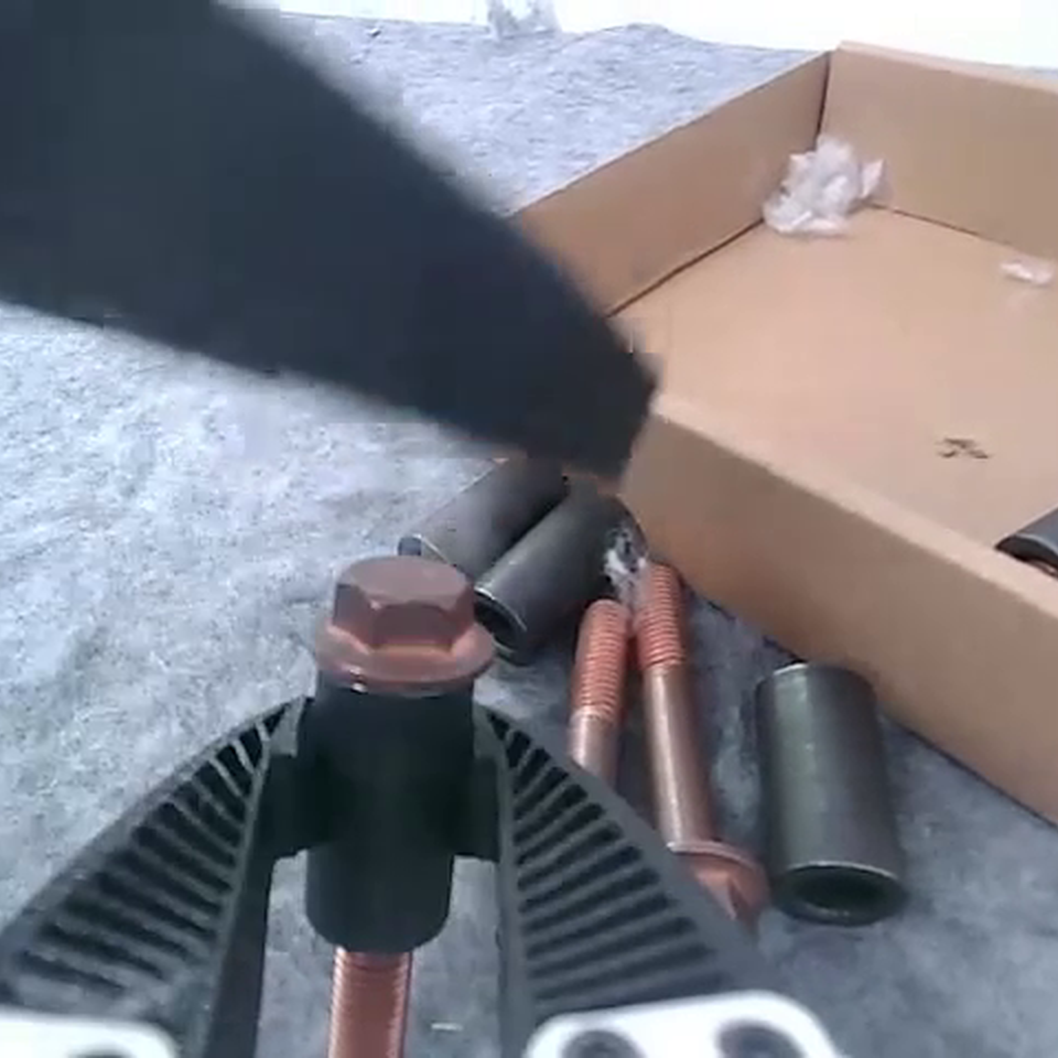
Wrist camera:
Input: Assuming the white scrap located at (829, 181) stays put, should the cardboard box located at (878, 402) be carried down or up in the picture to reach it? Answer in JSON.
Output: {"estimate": "up"}
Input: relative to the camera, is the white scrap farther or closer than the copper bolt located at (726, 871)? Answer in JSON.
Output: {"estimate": "farther"}
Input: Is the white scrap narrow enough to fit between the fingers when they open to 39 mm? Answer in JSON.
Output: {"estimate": true}
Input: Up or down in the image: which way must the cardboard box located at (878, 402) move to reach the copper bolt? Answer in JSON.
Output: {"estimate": "down"}
